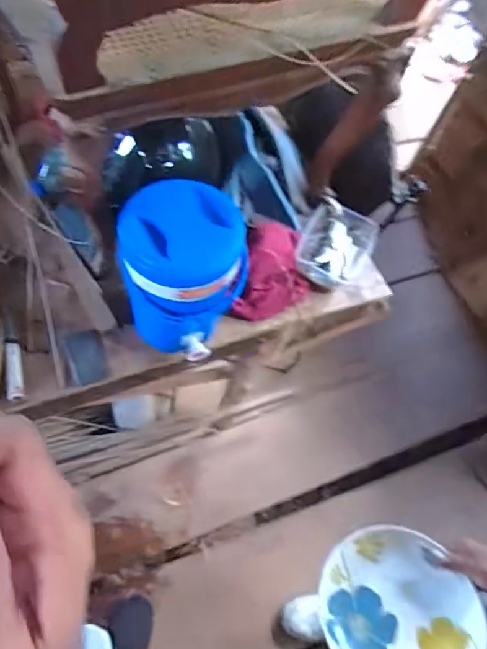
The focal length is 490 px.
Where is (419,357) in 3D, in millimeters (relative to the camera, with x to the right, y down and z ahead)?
(597, 111, 1728)

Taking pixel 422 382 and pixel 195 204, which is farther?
pixel 422 382

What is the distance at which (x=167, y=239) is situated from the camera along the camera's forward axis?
656 mm

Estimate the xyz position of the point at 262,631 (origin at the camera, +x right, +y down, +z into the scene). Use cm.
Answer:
(4.2, 74.1, 121.6)

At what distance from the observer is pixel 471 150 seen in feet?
5.998

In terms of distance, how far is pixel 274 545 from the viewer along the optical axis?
1.315 m

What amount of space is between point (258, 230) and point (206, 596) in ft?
3.009

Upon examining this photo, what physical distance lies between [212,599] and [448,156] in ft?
5.534

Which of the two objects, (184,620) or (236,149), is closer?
(236,149)

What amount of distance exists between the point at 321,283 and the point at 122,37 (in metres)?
0.546

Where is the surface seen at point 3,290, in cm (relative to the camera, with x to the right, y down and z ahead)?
(-47.2, -6.8, 92.2)

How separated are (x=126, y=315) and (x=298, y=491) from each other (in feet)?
2.840

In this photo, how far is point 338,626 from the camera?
67.8cm

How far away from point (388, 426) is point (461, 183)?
0.963 m

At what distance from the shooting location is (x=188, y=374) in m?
1.147

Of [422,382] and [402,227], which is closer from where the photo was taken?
[422,382]

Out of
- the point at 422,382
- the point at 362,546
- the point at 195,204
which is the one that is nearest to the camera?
the point at 195,204

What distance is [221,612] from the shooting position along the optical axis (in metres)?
1.214

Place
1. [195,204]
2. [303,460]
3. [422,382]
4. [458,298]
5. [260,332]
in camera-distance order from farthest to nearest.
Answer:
[458,298] > [422,382] > [303,460] > [260,332] > [195,204]

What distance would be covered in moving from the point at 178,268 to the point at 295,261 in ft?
1.004

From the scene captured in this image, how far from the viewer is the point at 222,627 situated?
120.0cm

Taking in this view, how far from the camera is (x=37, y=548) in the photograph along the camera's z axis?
0.595ft

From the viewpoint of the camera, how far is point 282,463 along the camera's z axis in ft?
4.848
